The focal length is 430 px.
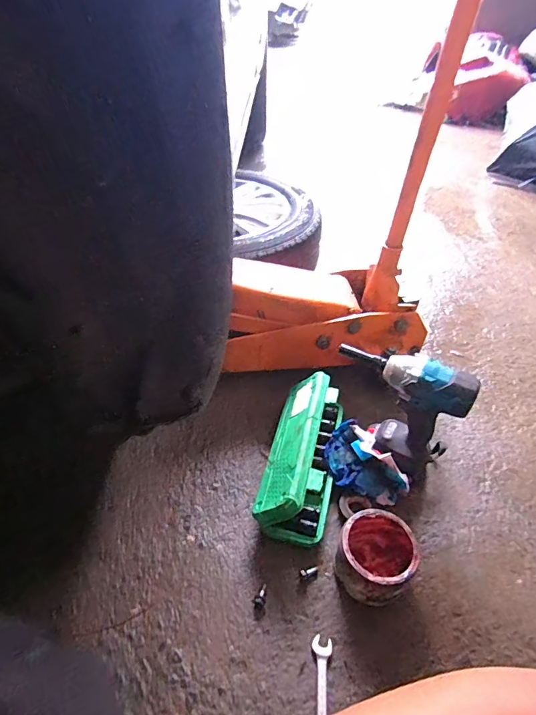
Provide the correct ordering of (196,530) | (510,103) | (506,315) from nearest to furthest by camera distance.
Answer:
(196,530) → (506,315) → (510,103)

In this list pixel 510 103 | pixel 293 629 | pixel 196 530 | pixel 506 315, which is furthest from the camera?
pixel 510 103

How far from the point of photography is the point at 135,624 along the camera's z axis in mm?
572

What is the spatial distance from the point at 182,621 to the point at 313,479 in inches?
10.15

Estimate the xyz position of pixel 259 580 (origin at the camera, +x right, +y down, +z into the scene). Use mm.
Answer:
(-12, 321, 616)

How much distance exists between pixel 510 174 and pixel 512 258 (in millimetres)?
718

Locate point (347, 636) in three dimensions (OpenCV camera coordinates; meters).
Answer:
(0.105, 0.367, 0.563)

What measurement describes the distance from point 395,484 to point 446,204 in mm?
1323

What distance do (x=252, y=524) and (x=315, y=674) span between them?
0.692 ft

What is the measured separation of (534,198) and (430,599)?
65.48 inches

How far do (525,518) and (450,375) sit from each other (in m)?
0.302

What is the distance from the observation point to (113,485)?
2.392ft

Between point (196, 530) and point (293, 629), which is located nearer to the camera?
point (293, 629)

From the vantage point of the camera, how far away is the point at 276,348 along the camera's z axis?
0.872 metres

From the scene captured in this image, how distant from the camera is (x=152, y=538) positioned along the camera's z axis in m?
0.656

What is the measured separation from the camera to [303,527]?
2.120 feet

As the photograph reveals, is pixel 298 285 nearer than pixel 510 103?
Yes

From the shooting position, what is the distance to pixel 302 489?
2.001 ft

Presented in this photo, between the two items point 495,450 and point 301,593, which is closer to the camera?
point 301,593

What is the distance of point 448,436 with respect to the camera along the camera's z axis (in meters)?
0.808

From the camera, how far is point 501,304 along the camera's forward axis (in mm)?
1129

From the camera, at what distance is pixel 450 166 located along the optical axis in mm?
1978

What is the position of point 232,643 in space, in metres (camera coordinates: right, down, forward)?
(-0.046, 0.372, 0.556)
